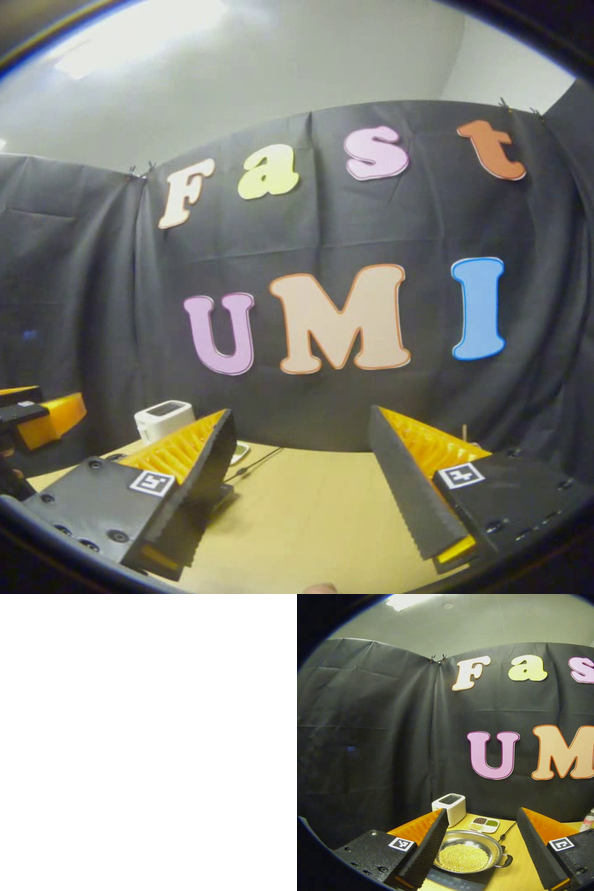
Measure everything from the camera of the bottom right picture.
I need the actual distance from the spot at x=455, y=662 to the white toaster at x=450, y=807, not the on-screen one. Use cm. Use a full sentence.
The segment joining the spot at x=455, y=662 and the white toaster at x=450, y=807 has a length of 111 cm.

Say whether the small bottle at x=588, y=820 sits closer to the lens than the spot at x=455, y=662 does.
yes

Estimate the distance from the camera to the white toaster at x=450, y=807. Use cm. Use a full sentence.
From the viewpoint of this photo, the white toaster at x=450, y=807 is 64 cm away.

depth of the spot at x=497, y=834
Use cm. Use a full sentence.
The estimated depth of the spot at x=497, y=834 from the camera is 53 cm.

